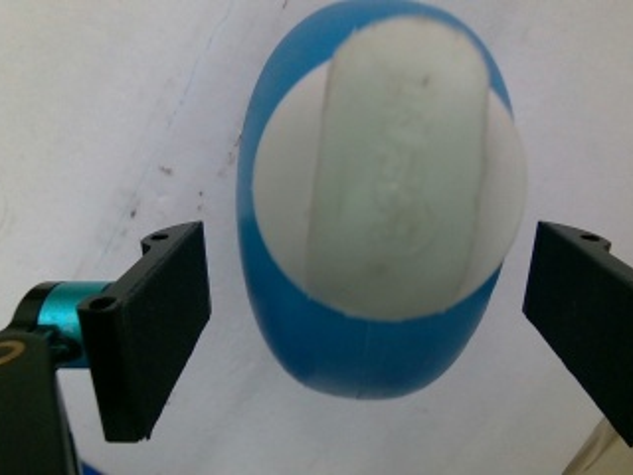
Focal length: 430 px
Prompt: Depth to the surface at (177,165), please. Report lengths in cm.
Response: 24.6 cm.

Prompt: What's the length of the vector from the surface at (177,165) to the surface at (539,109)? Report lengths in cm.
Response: 20.1 cm.

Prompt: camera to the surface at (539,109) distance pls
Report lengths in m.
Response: 0.224 m.

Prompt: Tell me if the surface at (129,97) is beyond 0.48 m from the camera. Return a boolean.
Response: False

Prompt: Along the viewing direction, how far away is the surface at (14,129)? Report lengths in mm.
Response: 251 mm.

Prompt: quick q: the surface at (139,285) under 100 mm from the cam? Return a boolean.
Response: True

